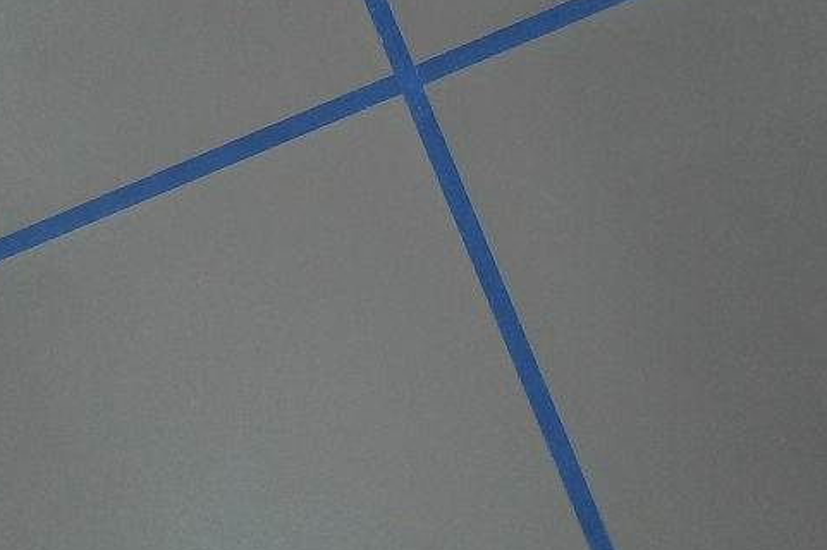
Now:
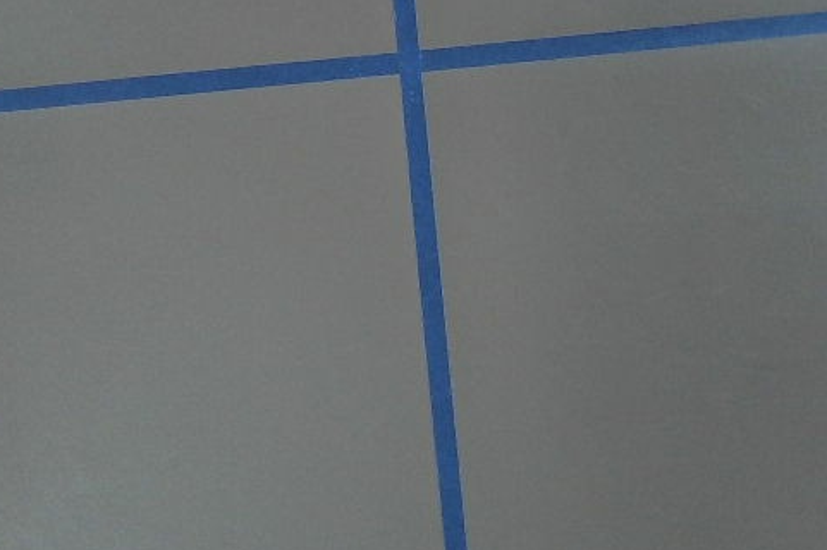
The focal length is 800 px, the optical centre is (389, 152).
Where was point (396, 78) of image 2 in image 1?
[400, 98]
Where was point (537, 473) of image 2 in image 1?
[651, 437]
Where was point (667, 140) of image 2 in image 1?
[682, 77]
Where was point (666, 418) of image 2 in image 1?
[763, 349]
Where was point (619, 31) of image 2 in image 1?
out of view
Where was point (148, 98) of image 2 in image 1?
[177, 188]
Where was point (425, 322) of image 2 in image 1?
[498, 322]
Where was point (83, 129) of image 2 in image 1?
[126, 234]
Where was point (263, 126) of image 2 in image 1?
[290, 181]
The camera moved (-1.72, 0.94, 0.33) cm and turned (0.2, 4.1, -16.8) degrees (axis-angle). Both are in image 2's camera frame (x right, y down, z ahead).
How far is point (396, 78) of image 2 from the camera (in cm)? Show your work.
Match in image 1: (400, 98)
Lens distortion: small
With the camera's turn undone = (400, 98) rotated by (-0.2, -4.1, 16.8) degrees = (358, 98)
Parallax in x = 358 - 396 = -38 px
Pixels from centre = 358 - 389 = -31 px
Depth = (focal length × move right - pixels from centre × move ahead) / parallax = (800 × (-1.72) - (-31) × 0.33) / (-38) = (-1376 - (-10.23)) / (-38) = -1365.77 / (-38) = 35.9 cm
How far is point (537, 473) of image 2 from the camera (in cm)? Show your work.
Match in image 1: (651, 437)
Lens distortion: small
With the camera's turn undone = (651, 437) rotated by (-0.2, -4.1, 16.8) degrees = (498, 490)
Parallax in x = 498 - 537 = -39 px
Pixels from centre = 498 - 389 = 109 px
Depth = (focal length × move right - pixels from centre × move ahead) / parallax = (800 × (-1.72) - 109 × 0.33) / (-39) = (-1376 - 35.97) / (-39) = -1411.97 / (-39) = 36.2 cm
